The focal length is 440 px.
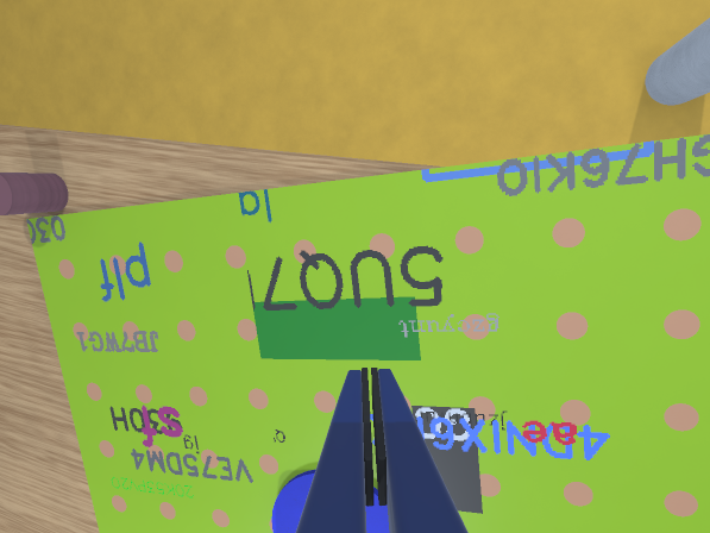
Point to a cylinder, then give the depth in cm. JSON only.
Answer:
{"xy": [24, 193], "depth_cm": 26.5}

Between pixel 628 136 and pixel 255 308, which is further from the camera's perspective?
pixel 628 136

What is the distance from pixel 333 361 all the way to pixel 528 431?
0.110 m

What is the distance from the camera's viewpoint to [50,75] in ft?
3.692

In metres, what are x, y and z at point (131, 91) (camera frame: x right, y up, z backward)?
(-0.538, 0.423, -1.058)

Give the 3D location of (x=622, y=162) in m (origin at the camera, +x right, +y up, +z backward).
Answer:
(0.117, 0.045, -0.186)

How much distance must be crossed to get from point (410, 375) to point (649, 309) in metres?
0.118

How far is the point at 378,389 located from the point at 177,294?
0.654 ft

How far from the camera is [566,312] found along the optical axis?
0.205 metres

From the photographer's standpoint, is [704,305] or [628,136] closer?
[704,305]

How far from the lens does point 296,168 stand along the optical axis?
0.237 m

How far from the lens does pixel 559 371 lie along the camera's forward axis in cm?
21.2

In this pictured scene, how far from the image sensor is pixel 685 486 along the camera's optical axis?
203mm

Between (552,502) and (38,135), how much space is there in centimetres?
38.0

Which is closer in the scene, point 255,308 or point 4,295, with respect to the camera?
point 255,308

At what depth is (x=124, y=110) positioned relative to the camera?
1.075 meters

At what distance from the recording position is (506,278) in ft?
0.693

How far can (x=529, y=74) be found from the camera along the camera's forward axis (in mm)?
784
